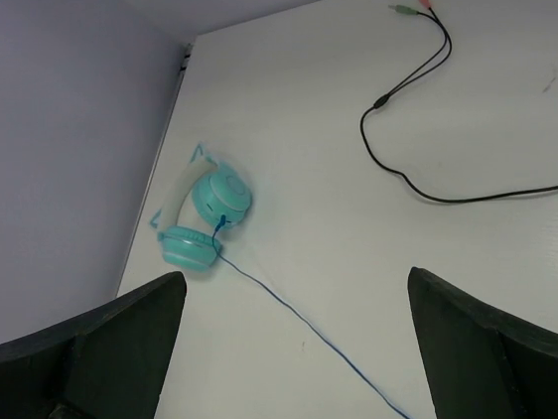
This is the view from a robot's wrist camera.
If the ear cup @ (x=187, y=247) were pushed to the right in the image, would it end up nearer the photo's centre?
yes
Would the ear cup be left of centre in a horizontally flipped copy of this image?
no
